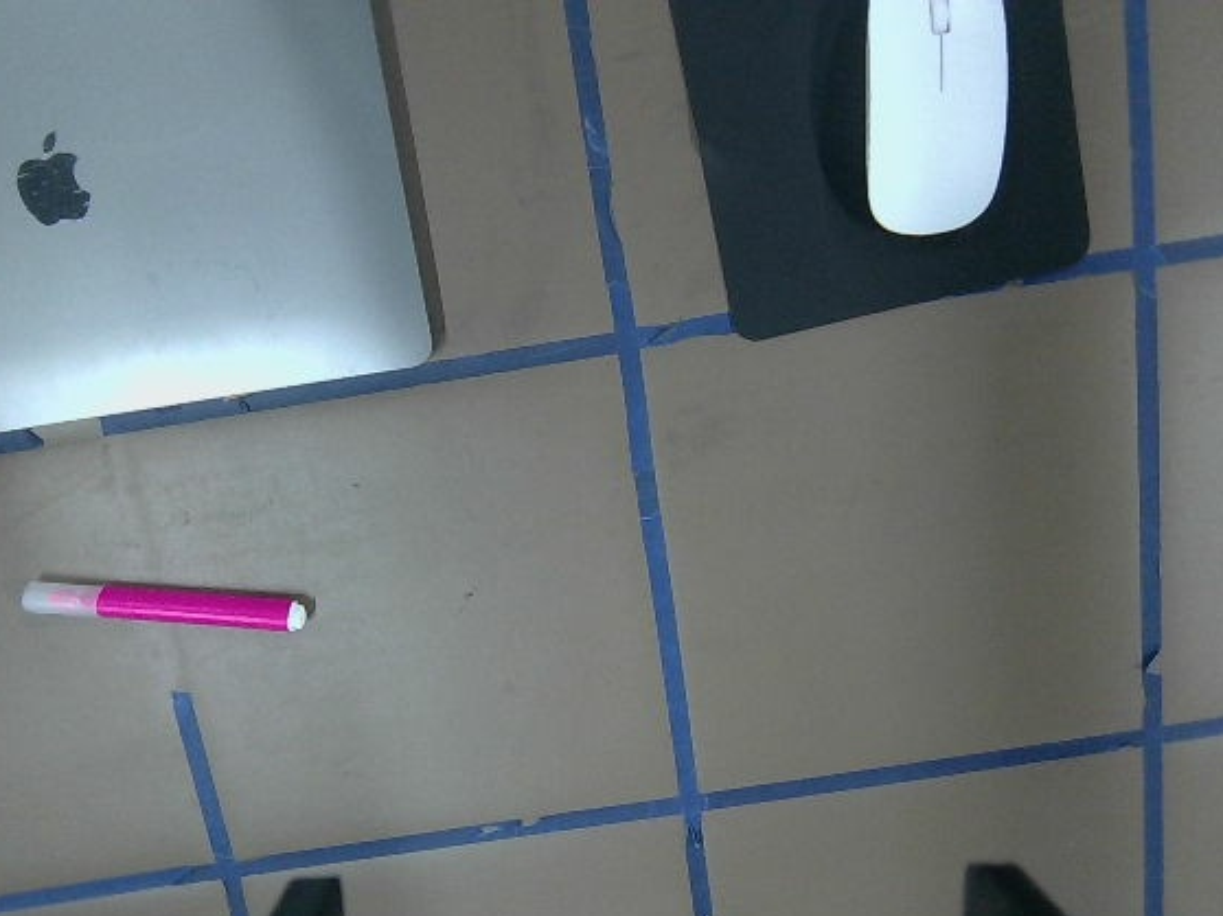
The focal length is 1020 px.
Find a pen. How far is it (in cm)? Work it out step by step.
Location: (165, 603)
Endpoints: (23, 593), (311, 615)
Span in pixels = √((311 − 23)² + (615 − 593)²) = 289 px
Real span ≈ 14.2 cm
Depth = focal length × real span / span in pixels = 1020 × 14.2 / 289 = 50.1 cm
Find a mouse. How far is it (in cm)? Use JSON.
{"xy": [939, 112], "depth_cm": 42.9}
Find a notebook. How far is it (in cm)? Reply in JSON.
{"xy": [132, 198], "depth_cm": 45.0}
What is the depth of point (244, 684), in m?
0.51
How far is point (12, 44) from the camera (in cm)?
43.4
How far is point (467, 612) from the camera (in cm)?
50.5
